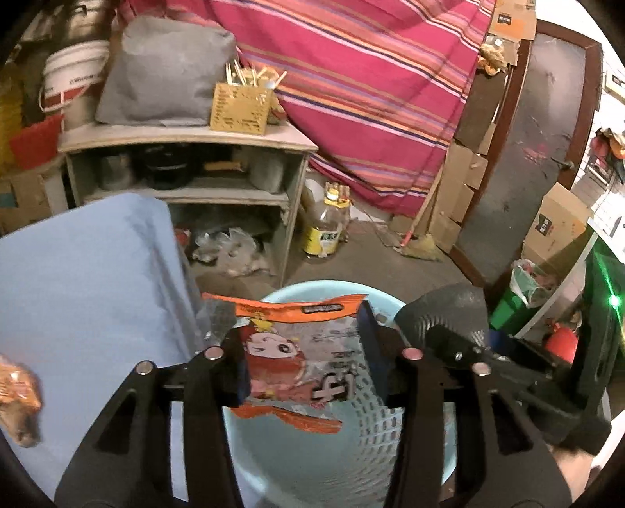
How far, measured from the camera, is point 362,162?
1.10 meters

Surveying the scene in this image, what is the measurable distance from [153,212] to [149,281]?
6.86 inches

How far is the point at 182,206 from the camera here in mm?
801

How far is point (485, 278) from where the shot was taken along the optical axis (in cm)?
121.5

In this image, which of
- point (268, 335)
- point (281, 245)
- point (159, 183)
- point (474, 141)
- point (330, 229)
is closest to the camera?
point (268, 335)

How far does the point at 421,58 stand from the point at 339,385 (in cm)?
129.6

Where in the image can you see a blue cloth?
[86,281]

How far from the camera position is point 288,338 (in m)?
0.11

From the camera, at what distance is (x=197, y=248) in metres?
0.83

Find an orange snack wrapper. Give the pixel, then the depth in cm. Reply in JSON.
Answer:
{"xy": [302, 351], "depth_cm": 10.2}

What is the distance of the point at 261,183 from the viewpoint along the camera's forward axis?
0.73 metres

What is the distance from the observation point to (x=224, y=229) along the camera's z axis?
2.783 ft

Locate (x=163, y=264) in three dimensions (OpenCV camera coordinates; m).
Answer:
(-0.195, 0.020, 0.272)

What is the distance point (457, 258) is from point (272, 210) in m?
1.24

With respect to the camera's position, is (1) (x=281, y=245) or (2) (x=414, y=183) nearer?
(1) (x=281, y=245)

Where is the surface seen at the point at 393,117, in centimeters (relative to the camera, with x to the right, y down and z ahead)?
(38.5, -62.2, 97.6)

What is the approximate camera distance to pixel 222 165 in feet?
2.18

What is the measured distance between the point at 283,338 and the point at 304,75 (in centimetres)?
95.7

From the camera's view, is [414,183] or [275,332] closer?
[275,332]
